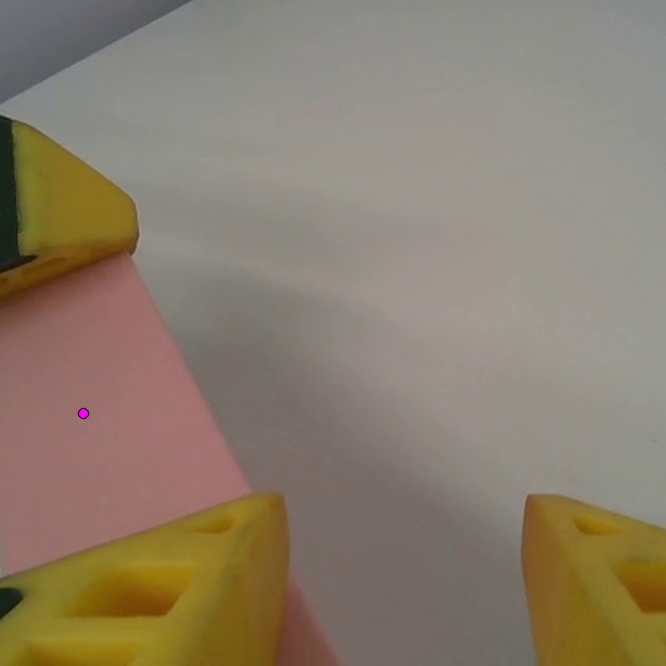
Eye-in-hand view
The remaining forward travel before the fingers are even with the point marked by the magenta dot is 3.8 centimetres.
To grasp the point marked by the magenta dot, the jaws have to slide left.
